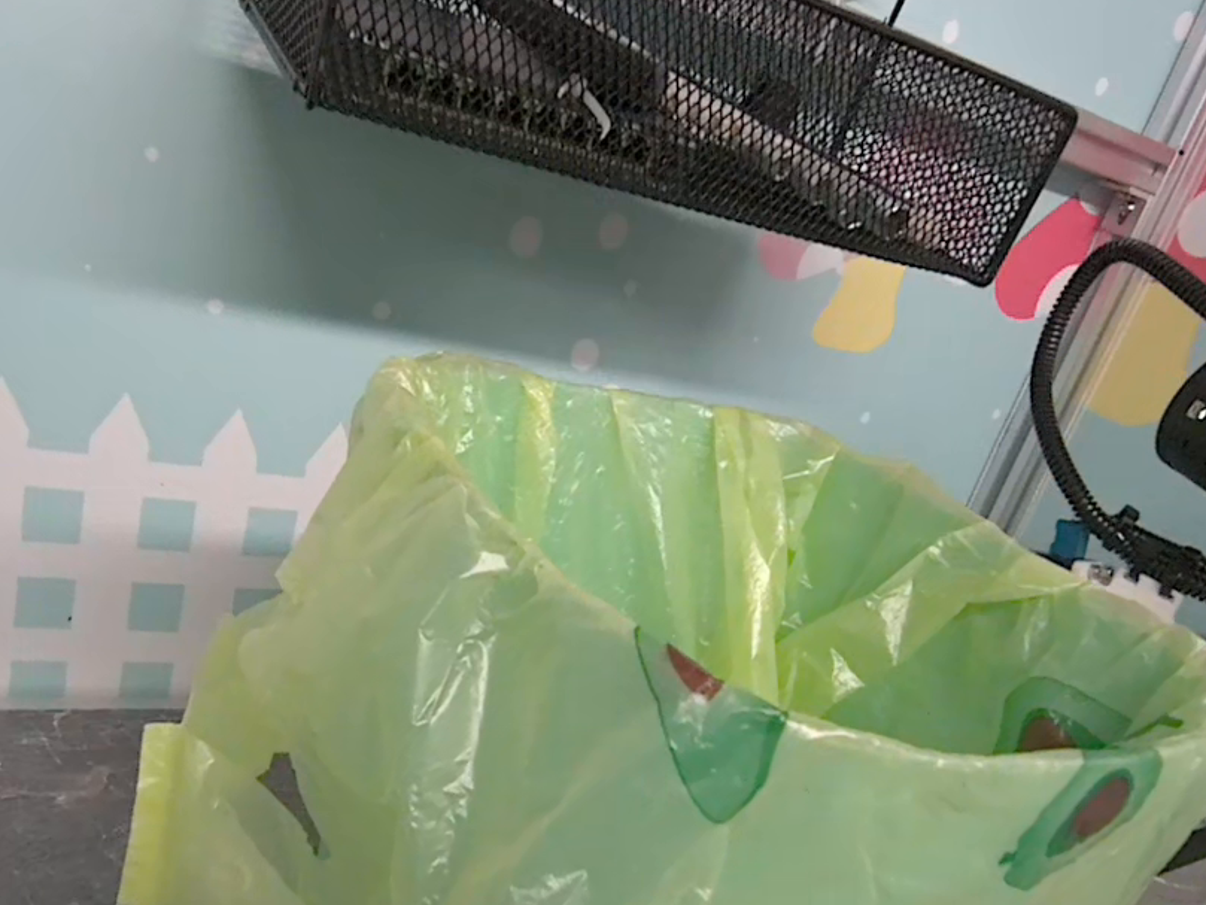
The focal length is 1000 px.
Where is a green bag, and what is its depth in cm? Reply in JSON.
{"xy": [698, 717], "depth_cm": 17.9}
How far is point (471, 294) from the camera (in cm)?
59.1
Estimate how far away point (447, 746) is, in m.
0.21
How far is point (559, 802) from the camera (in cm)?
18.9
